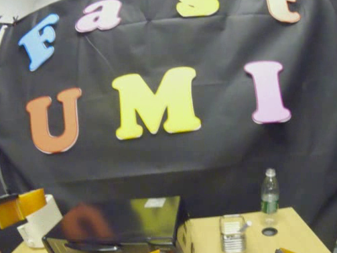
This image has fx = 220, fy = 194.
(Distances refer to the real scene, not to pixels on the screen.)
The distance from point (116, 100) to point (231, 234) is 72.9 cm.
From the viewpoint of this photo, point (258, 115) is 82.5 cm away.
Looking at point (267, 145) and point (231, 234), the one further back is point (267, 145).
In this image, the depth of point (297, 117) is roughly 82.2 cm.
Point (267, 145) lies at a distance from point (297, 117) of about 21.1 cm.
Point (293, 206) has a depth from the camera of 79.1 cm.
